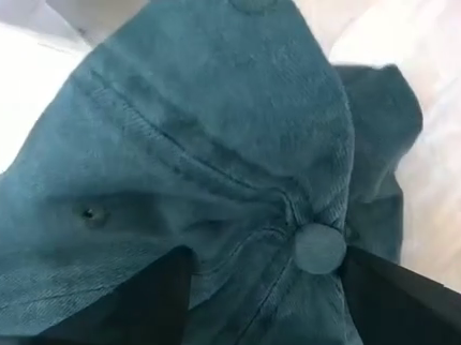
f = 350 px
Input: What's the depth to the top button near 320,246? Reply in plain English.
Output: The top button near 320,246 appears at a camera distance of 10.2cm.
Input: End effector frame, image vertical: up or down toward the blue hat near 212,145? Reply in plain English.
Output: Judging by the wrist camera, the tool tip reaches alignment with the blue hat by moving up.
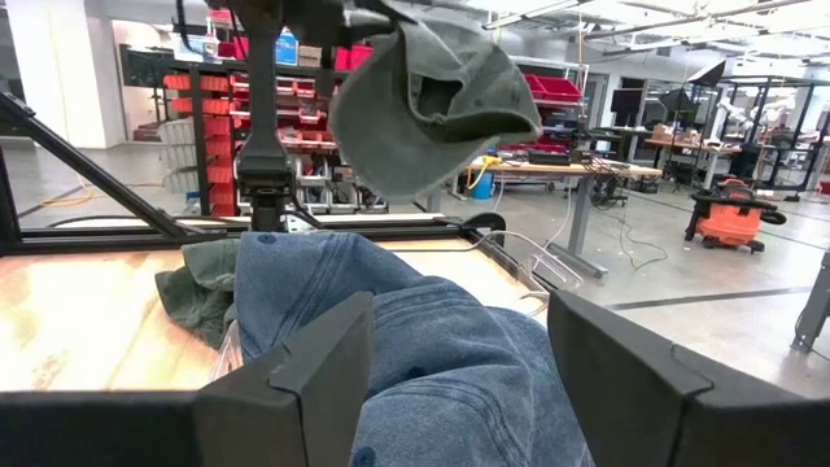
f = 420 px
Input: What's the depth to the blue cloth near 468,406? Reply in plain English.
Output: The blue cloth appears at a camera distance of 19.9cm.
Input: End effector frame, image vertical: up or down toward the blue cloth? Reply in plain English.
Output: Judging by the wrist camera, the tool tip reaches alignment with the blue cloth by moving down.
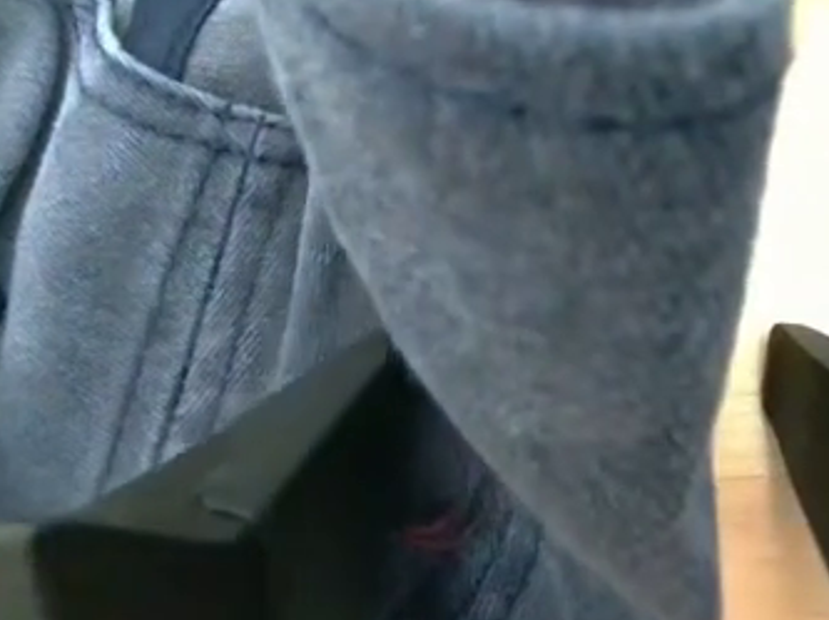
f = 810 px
Input: What's the depth to the blue cloth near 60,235? Reply in plain English.
Output: The blue cloth appears at a camera distance of 11.9cm.
Input: End effector frame, image vertical: up or down toward the blue cloth? Reply in plain English.
Output: Judging by the wrist camera, the tool tip reaches alignment with the blue cloth by moving up.
